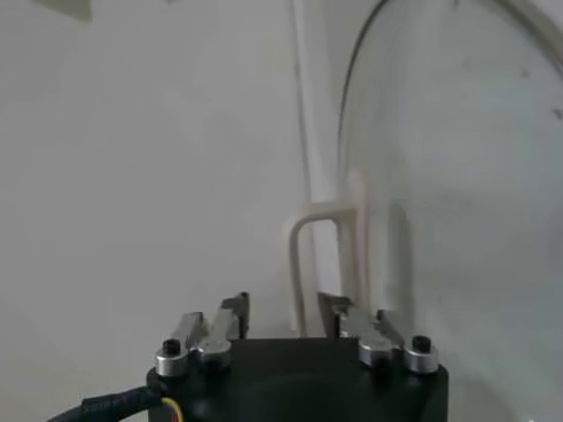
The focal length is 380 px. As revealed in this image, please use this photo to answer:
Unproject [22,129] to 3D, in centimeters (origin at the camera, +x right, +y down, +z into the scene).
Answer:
(-36.9, -11.6, 51.7)

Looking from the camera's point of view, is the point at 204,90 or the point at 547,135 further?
the point at 204,90

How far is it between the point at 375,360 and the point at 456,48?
127 millimetres

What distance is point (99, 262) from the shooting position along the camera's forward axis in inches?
22.94

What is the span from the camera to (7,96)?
1.648 ft

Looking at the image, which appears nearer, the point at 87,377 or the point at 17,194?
the point at 17,194

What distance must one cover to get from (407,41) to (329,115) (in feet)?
0.618

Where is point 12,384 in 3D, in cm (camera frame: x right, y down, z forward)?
(-47.3, 30.5, 63.1)

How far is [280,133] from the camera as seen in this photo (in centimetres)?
54.6

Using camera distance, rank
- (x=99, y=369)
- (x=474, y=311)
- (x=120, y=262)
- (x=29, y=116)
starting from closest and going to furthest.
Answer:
1. (x=474, y=311)
2. (x=29, y=116)
3. (x=120, y=262)
4. (x=99, y=369)

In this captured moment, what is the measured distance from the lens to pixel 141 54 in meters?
0.506

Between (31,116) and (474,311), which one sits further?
(31,116)

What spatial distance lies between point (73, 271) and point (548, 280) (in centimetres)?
62.8

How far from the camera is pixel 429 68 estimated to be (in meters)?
0.170

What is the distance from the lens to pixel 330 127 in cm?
37.6

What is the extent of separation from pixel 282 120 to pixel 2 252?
47.8 cm

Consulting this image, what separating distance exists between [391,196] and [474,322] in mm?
93

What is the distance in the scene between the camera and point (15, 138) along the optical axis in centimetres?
51.9

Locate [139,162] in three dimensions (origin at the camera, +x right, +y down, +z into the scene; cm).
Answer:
(-21.0, -7.1, 54.6)

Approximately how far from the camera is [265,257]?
0.594 meters

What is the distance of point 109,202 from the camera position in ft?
1.831

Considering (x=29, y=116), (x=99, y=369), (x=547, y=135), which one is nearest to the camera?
(x=547, y=135)

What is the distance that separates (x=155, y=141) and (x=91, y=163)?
10.1cm
